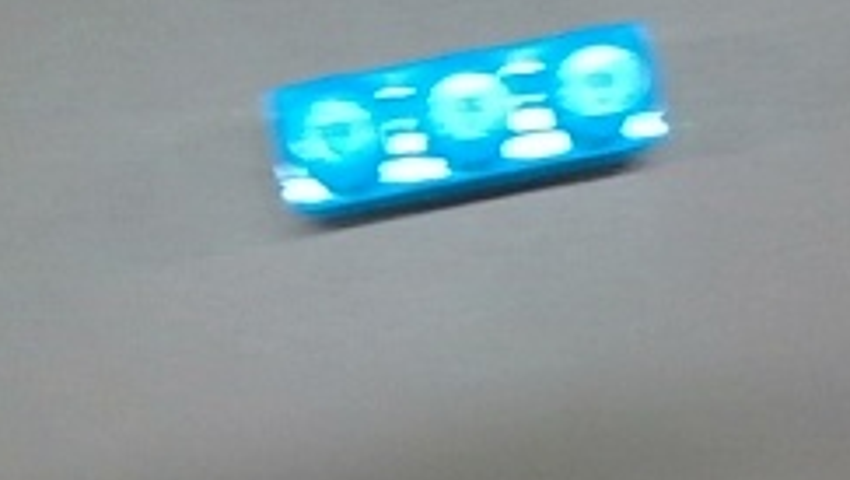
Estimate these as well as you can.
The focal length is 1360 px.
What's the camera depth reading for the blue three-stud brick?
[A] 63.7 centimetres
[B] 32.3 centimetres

B

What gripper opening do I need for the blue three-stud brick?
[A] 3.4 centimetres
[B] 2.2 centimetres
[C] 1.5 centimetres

A

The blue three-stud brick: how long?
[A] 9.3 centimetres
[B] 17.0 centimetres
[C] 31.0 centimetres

A

